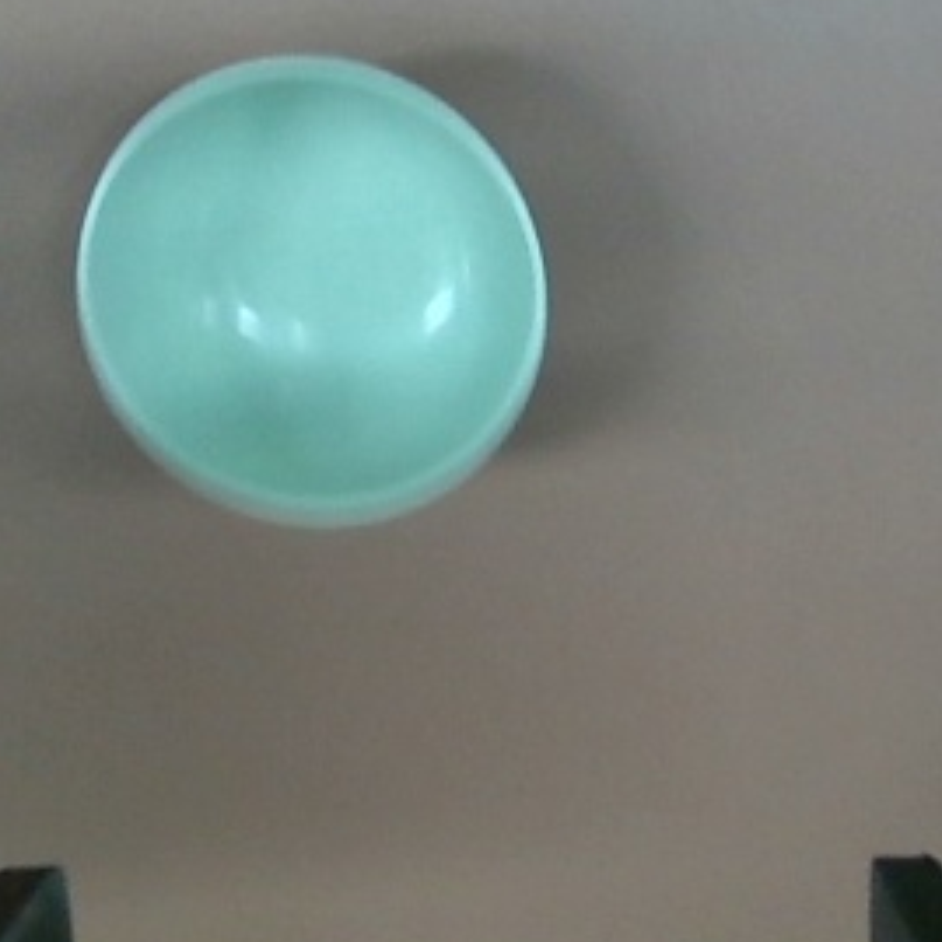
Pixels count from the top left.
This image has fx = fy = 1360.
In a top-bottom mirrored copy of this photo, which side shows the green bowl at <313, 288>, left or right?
left

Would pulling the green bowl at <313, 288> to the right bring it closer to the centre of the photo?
yes

